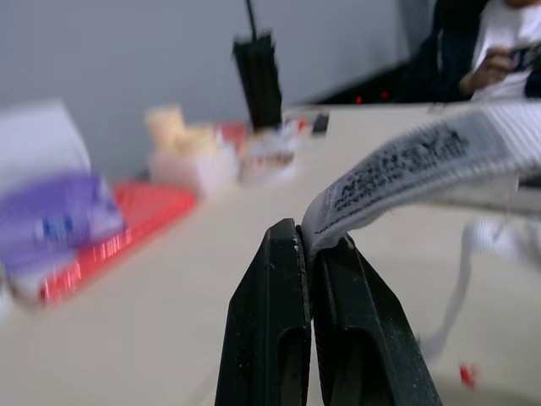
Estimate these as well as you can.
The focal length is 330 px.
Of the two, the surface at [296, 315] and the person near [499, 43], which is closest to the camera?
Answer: surface at [296, 315]
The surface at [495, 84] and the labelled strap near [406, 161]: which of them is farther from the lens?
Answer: surface at [495, 84]
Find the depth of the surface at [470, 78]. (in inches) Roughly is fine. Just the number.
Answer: 37
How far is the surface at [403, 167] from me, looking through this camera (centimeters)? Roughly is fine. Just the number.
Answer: 6
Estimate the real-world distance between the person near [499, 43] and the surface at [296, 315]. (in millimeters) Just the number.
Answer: 1166
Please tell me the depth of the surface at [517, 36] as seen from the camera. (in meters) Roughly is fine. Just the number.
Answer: 0.92
